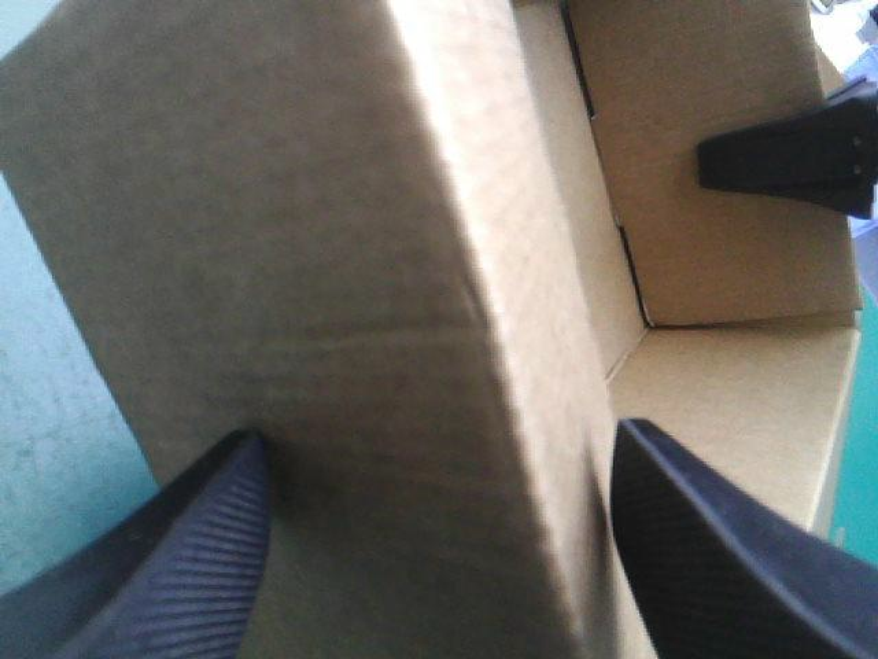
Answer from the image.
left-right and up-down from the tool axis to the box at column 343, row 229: Left: 13 mm, up: 49 mm
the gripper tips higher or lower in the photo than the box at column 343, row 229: Lower
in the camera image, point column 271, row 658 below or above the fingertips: Below
